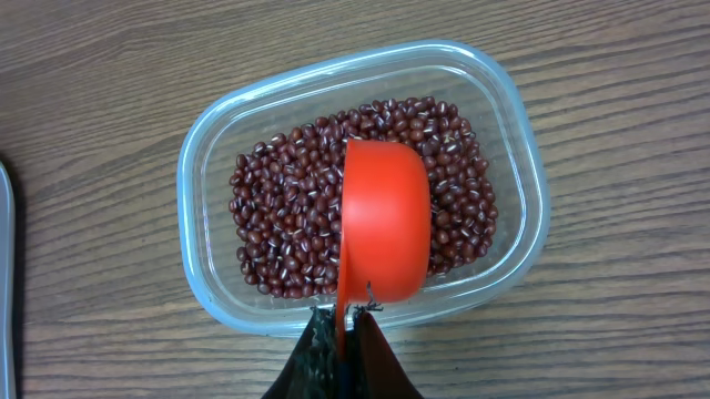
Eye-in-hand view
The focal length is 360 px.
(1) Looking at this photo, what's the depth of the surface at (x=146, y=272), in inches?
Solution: It's about 9.7in away.
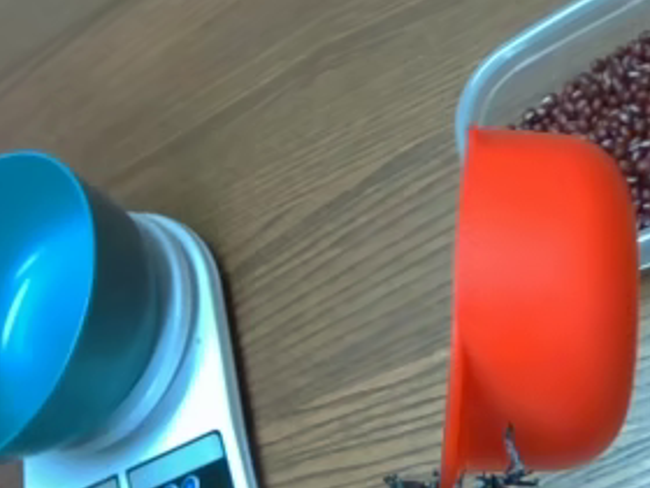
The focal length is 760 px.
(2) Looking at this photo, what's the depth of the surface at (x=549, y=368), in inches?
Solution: It's about 3.6in away.
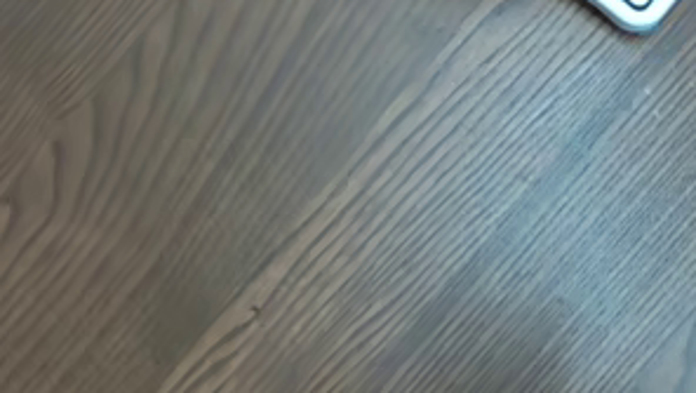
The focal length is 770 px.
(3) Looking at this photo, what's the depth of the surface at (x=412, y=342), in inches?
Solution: It's about 13.3in away.
